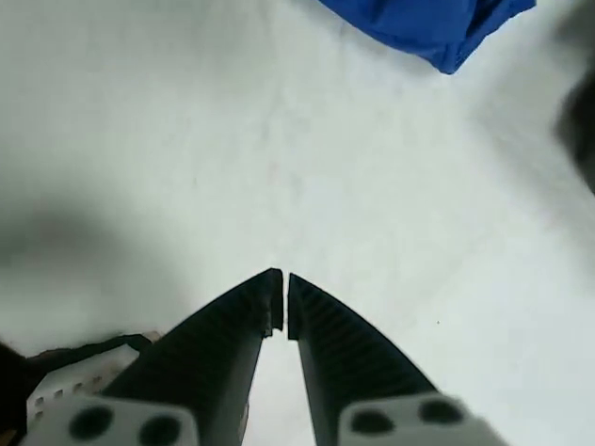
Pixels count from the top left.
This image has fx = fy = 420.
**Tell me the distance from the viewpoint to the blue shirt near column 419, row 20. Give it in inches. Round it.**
Around 7 in

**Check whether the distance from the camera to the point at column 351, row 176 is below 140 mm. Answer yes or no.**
No

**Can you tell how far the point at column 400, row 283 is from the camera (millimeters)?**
Around 232 mm

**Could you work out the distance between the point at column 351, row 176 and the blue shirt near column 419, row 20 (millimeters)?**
Around 75 mm

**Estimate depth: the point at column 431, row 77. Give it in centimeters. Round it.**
Around 20 cm

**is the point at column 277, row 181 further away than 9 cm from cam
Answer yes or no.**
Yes

